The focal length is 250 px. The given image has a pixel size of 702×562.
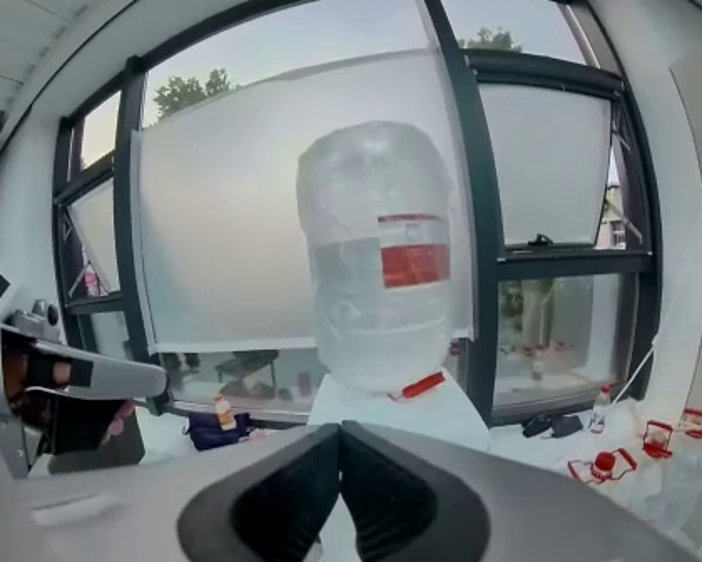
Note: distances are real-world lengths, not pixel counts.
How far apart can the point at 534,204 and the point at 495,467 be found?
116.2cm

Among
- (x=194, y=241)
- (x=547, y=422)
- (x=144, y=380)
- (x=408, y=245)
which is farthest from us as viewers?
(x=194, y=241)

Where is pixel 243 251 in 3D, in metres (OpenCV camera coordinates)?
(-0.461, -0.131, 1.021)

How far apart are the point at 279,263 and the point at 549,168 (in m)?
1.21

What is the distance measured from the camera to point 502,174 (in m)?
0.90

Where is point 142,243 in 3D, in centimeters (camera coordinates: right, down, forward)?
(-111.5, -22.5, 110.5)

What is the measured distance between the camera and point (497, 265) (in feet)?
2.65

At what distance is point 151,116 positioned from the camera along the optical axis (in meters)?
1.05

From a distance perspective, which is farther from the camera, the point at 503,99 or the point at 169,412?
the point at 169,412

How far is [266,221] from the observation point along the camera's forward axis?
99.6cm

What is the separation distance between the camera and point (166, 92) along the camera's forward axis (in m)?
1.03

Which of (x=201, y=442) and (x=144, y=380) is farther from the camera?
(x=201, y=442)

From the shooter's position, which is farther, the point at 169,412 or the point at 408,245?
the point at 169,412

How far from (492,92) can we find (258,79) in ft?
3.36

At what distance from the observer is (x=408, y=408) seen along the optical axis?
382 millimetres

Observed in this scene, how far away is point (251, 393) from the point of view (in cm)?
111.2

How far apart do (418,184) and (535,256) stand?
0.72 meters

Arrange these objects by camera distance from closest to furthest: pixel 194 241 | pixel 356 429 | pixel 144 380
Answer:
pixel 356 429
pixel 144 380
pixel 194 241

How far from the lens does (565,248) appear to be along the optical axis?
85.9cm

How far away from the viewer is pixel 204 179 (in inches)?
40.20

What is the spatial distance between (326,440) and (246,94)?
4.465ft

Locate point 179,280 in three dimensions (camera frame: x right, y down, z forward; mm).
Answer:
(-840, -16, 1080)

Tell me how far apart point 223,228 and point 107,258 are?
1.00m
